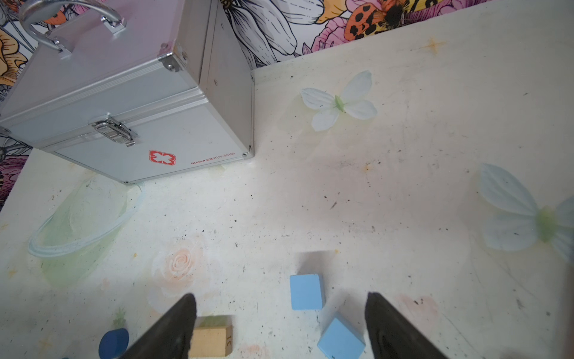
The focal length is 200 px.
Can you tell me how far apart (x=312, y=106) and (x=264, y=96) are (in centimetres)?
8.8

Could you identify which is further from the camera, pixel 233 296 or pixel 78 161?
pixel 78 161

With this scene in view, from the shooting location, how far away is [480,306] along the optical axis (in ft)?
0.585

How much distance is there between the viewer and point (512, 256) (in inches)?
7.22

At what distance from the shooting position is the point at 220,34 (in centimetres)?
24.9

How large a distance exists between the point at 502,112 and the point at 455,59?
89mm

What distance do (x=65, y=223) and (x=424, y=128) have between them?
616 millimetres

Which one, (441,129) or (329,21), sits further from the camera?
(329,21)

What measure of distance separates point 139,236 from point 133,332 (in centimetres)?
12.3

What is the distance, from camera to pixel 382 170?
0.799 feet

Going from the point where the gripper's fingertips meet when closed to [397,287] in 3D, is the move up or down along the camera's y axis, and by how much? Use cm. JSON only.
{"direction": "down", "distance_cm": 4.0}

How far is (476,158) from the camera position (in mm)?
219

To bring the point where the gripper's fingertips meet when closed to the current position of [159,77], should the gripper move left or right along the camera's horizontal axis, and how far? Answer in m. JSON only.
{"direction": "left", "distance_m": 0.107}

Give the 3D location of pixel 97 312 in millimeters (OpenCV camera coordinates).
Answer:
(-269, 166, 293)

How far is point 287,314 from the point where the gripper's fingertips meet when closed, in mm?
147

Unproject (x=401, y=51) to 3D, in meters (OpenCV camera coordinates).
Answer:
(0.176, -0.190, 0.294)

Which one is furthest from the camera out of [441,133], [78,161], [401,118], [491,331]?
[78,161]

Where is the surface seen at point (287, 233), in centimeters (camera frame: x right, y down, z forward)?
(0.7, 5.0, 25.1)

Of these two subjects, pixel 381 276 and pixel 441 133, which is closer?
pixel 381 276

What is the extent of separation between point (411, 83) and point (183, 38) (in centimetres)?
27.9

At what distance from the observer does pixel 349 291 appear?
0.210 m

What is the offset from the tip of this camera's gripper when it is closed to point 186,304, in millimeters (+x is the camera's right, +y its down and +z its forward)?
(-39, -5, -9)

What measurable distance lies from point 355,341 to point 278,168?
19.9cm

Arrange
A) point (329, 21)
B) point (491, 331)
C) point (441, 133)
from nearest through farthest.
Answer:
point (491, 331) < point (441, 133) < point (329, 21)

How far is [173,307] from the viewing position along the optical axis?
0.268ft

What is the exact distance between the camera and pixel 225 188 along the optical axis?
0.301m

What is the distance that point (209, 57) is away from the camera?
0.213m
